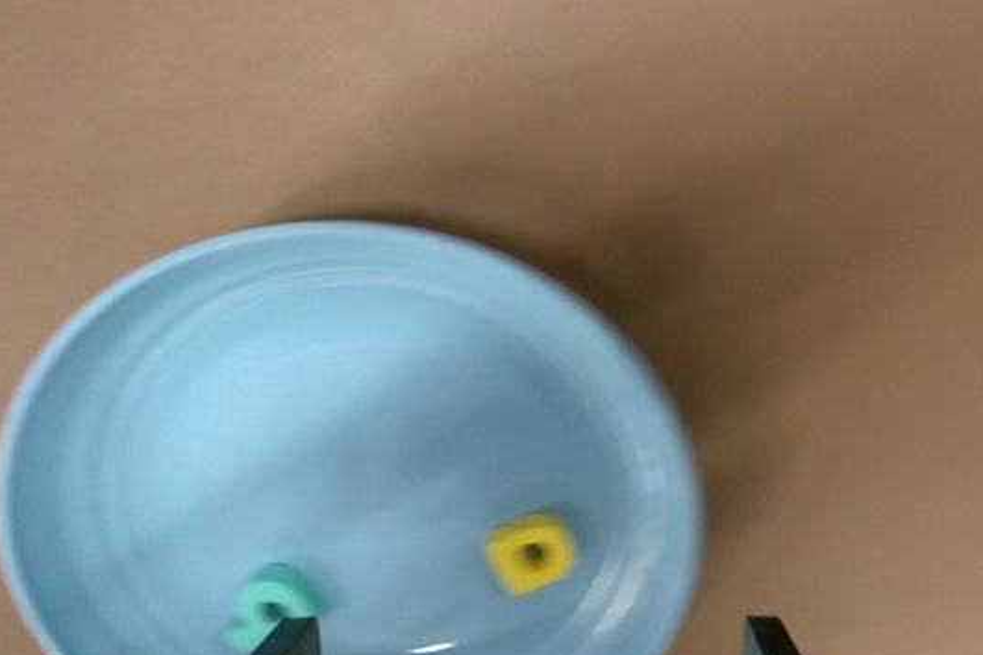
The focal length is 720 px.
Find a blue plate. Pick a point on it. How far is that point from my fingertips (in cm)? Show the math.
Where the fingertips would meet: pixel (534, 632), depth ≈ 16.4 cm
Blue plate: pixel (260, 391), depth ≈ 21.0 cm
Ahead = object depth − fingertip depth = 21.0 − 16.4 = 4.6 cm
Right of the fingertips ≈ -8.3 cm
Down from the fingertips ≈ -5.3 cm
Total distance = √(ahead² + right² + down²) = √(4.6² + (-8.3)² + (-5.3)²) = 10.9 cm
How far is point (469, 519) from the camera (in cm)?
23.0
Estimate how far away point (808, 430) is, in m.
0.237
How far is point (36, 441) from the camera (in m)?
0.192
